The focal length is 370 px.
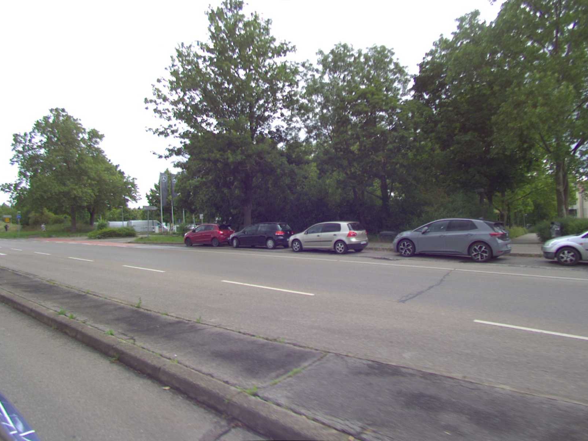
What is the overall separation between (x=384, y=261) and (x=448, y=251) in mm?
2332

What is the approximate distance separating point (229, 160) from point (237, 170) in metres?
2.61

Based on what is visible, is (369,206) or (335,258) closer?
(335,258)

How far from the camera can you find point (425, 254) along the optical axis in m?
14.4

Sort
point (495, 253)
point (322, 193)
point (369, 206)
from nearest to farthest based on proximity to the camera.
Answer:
point (495, 253)
point (369, 206)
point (322, 193)

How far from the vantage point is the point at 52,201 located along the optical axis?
51.8m

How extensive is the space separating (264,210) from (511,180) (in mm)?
22001

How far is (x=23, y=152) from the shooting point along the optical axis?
161 feet

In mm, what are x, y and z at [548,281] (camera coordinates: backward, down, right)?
(-8816, 1413, 6049)

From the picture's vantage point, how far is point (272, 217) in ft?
112

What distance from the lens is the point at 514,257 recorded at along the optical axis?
46.8ft

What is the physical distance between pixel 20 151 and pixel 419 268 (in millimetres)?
55695

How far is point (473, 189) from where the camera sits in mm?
28673

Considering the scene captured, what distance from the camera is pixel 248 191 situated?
85.3 feet

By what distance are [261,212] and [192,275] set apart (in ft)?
78.4

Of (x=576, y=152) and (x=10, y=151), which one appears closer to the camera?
(x=576, y=152)

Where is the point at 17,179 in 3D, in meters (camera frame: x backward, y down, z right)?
(-49.12, -5.35, -37.58)

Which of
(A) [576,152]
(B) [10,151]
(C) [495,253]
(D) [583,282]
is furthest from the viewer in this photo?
(B) [10,151]

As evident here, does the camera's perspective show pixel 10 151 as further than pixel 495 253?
Yes

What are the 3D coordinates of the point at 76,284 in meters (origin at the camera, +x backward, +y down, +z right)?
(-9.94, 1.70, -5.95)

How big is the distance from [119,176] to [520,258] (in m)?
67.0

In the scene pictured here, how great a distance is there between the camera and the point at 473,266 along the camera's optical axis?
12.1 meters

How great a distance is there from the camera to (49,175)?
45889 millimetres
